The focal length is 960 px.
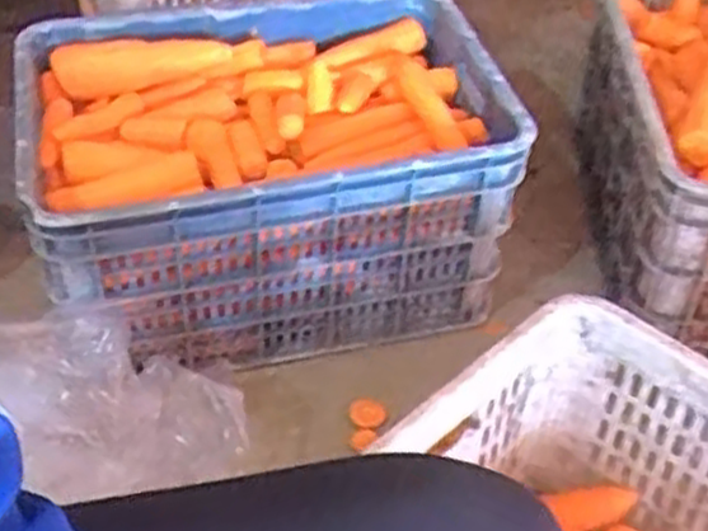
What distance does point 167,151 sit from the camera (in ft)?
3.453

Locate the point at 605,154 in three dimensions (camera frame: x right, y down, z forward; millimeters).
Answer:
(313, -139, 1206)

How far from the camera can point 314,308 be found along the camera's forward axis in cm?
107.4

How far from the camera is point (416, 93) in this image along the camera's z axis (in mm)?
1119

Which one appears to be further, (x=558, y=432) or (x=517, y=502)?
(x=558, y=432)

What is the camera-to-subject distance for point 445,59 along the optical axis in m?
1.169

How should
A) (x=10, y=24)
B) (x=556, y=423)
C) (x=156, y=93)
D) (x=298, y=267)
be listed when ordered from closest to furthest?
1. (x=556, y=423)
2. (x=298, y=267)
3. (x=156, y=93)
4. (x=10, y=24)

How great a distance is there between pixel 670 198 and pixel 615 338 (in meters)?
0.226

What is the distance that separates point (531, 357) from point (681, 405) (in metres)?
0.125

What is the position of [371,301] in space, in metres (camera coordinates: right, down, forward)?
(0.020, 0.041, 1.084)

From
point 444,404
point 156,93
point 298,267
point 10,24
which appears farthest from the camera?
point 10,24

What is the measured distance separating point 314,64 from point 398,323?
326 mm

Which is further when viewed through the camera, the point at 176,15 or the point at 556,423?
the point at 176,15

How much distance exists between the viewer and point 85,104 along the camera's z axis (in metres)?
1.130

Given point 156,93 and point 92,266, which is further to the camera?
point 156,93

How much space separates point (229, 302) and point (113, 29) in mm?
368

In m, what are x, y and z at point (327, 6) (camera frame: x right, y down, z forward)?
(-0.034, -0.327, 1.210)

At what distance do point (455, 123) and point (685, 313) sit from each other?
321mm

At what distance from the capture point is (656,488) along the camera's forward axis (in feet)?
2.794

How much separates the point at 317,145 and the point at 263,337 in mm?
225

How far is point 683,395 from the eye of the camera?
0.777 meters

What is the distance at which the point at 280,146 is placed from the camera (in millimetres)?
1070

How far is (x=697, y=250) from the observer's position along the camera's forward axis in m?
0.991
